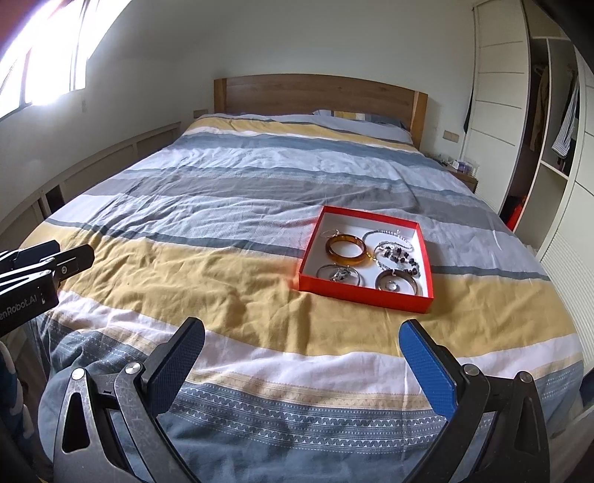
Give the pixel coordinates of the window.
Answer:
[48,48]

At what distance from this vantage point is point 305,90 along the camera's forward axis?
5.076 feet

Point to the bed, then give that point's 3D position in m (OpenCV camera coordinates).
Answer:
[223,260], at (-0.131, 0.012, 0.367)

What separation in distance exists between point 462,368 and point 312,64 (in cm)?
211.3

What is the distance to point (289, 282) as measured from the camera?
0.346 meters

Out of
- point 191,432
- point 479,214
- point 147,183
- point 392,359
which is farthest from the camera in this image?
point 147,183

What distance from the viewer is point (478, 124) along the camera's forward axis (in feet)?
4.313

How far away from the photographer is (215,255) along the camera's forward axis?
376 millimetres

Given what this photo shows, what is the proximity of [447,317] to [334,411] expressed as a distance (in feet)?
0.757

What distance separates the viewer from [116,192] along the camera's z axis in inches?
23.28

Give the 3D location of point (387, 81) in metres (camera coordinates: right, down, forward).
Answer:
(0.715, -1.437, 1.426)

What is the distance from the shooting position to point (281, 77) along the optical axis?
4.916 feet

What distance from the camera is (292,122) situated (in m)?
1.428

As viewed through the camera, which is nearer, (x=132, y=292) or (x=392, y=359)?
(x=392, y=359)

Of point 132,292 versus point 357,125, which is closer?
point 132,292

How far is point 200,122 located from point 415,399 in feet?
6.187

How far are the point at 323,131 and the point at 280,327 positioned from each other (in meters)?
1.414

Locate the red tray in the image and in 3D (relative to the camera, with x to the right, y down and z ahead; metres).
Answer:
[366,294], at (0.090, 0.057, 0.310)

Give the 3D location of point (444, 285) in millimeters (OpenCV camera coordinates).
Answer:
(252, 57, 348)

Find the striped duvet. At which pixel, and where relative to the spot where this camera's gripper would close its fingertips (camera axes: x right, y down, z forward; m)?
(260, 208), offset (-0.097, -0.139, 0.386)

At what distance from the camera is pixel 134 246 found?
1.246 ft
